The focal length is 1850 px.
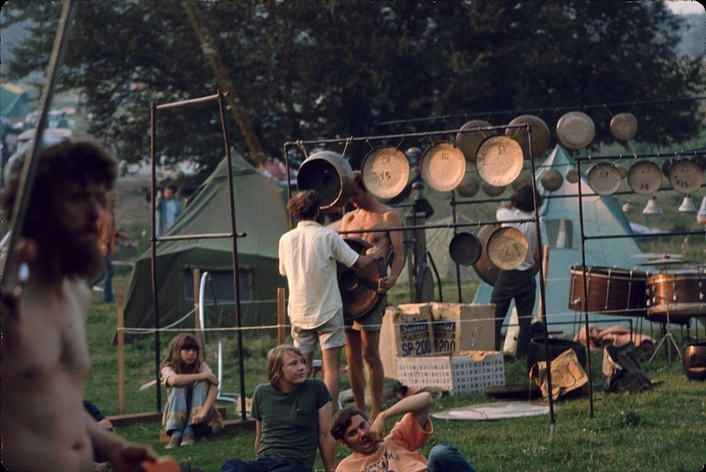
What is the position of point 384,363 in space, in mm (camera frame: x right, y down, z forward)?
(281, 1141, 16595)

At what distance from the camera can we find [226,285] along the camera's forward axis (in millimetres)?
22926

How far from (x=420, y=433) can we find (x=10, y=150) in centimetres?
2337

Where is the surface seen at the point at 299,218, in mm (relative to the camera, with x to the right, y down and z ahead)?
(-365, -121, 12643)

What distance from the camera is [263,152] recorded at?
36237 millimetres

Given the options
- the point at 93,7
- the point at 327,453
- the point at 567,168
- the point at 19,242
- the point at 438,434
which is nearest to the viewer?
the point at 19,242

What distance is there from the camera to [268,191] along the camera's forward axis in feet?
76.0

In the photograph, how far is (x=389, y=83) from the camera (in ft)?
115

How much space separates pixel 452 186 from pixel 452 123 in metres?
20.7

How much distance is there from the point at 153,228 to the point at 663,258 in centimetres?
535

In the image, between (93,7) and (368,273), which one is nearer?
(368,273)

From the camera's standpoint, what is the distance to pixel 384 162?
586 inches

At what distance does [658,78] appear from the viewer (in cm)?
3756

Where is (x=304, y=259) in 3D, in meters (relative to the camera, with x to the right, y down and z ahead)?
(-0.32, 0.16, 12.33)

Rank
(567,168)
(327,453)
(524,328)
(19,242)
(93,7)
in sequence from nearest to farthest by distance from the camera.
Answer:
(19,242)
(327,453)
(524,328)
(567,168)
(93,7)

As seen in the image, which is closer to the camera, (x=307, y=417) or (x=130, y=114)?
(x=307, y=417)

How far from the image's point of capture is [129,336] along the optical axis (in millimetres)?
22626

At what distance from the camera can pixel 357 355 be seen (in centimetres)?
1340

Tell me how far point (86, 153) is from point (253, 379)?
13.7m

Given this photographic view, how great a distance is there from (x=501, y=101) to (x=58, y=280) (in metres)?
31.6

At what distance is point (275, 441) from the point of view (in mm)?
9977

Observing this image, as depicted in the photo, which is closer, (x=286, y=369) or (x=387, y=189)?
(x=286, y=369)

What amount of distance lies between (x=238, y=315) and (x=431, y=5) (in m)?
23.4
